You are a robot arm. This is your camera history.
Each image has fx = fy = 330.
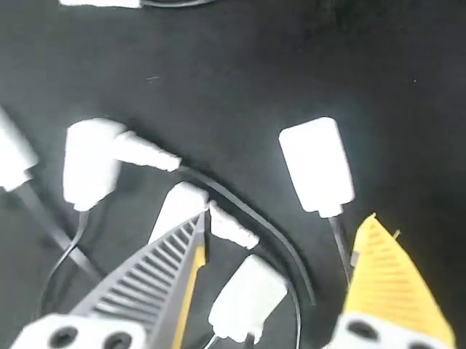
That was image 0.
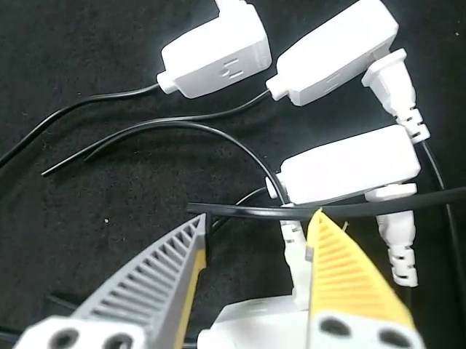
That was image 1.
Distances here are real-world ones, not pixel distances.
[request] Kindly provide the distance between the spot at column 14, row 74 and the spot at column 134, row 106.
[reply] About 8.9 centimetres.
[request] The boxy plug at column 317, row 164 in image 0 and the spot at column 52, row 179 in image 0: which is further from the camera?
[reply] The spot at column 52, row 179 in image 0.
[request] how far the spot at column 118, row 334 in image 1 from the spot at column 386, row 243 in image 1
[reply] About 11.3 centimetres.
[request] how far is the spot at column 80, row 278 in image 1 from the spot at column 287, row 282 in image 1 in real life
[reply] About 10.1 centimetres.
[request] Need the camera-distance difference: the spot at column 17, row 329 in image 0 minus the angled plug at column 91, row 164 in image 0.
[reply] About 5.4 centimetres.
